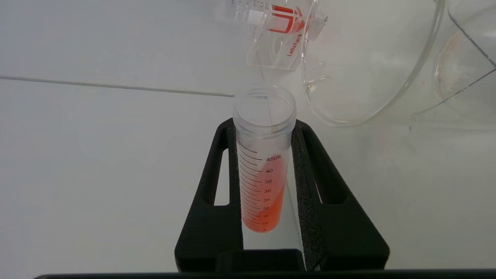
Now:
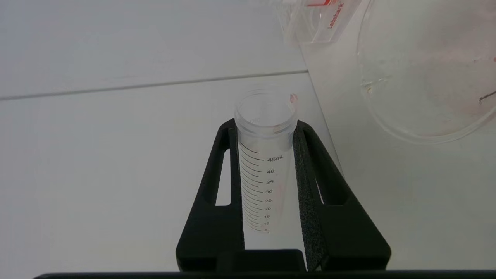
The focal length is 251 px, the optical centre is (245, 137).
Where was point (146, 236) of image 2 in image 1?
[60, 248]
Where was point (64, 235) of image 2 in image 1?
out of view
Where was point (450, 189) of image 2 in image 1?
[385, 212]
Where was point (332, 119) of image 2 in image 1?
hidden
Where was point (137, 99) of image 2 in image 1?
[86, 97]
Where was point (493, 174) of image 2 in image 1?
[420, 195]
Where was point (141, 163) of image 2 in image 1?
[75, 164]
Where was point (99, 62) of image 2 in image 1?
[51, 54]
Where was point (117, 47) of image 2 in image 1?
[76, 43]
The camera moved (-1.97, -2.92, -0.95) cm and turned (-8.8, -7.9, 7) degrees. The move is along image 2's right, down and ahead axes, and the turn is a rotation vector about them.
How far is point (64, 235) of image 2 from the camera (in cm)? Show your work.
In image 1: out of view, so can't triangulate
Depth by eye ~ 30.4 cm
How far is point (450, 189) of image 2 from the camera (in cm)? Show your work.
In image 1: (385, 212)
Lens distortion: small
Without the rotation = (385, 212) rotated by (8.8, 7.9, -7) degrees = (436, 156)
Shift in y = 156 - 189 = -33 px
Pixels from centre = 156 - 137 = 19 px
Depth = (focal length * move down - pixels from centre * move ahead) / shift = (251 * (-2.92) - 19 * (-0.95)) / (-33) = (-732.92 - (-18.05)) / (-33) = -714.87 / (-33) = 21.7 cm
